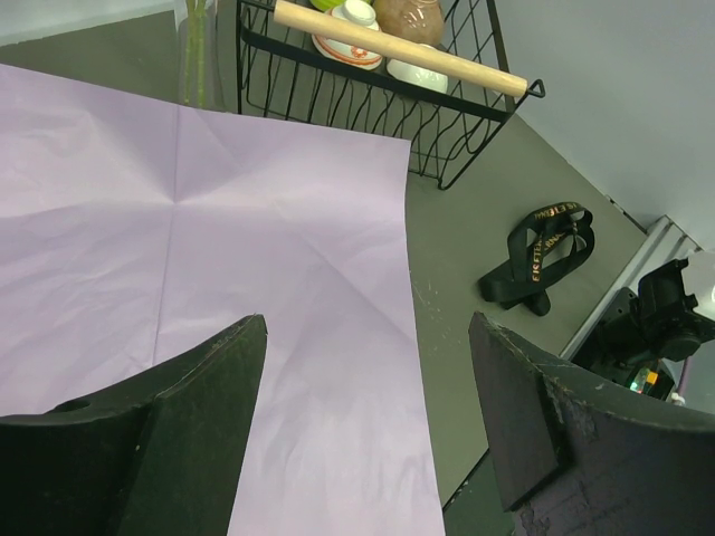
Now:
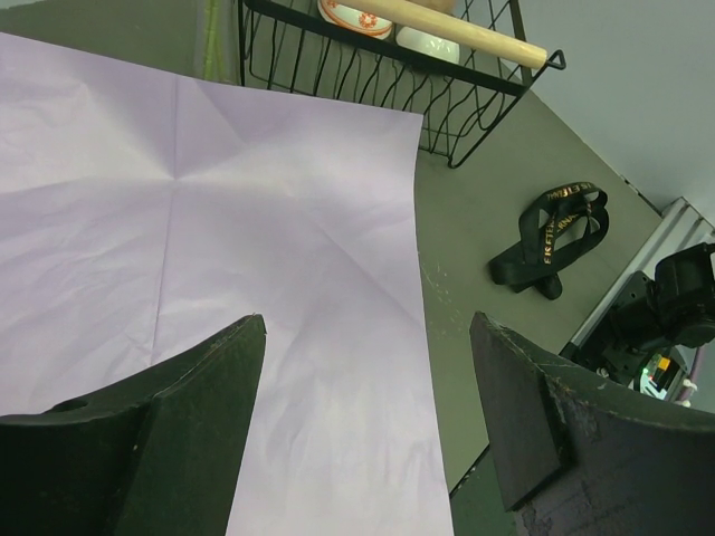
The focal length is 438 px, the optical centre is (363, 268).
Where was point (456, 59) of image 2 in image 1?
[443, 88]
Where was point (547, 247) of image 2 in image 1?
[535, 265]
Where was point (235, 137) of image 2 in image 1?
[232, 163]
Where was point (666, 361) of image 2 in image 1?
[654, 375]
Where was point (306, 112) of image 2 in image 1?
[300, 138]
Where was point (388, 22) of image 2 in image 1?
[377, 55]
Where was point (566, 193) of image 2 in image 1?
[553, 213]
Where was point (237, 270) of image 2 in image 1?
[234, 290]
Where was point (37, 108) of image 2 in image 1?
[44, 137]
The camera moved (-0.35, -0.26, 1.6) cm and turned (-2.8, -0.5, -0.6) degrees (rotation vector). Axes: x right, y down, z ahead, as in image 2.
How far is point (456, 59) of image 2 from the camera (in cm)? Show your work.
In image 1: (443, 88)
Lens distortion: small
Without the rotation = (443, 88) rotated by (2.8, 0.5, 0.6) degrees = (451, 63)
Parallax in x = 451 - 456 = -5 px, too small to triangulate
Estimated depth ~ 63.0 cm
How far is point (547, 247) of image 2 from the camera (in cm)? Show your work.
In image 1: (535, 265)
Lens distortion: small
Without the rotation = (535, 265) rotated by (2.8, 0.5, 0.6) degrees = (540, 245)
Parallax in x = 540 - 547 = -7 px, too small to triangulate
Estimated depth ~ 57.2 cm
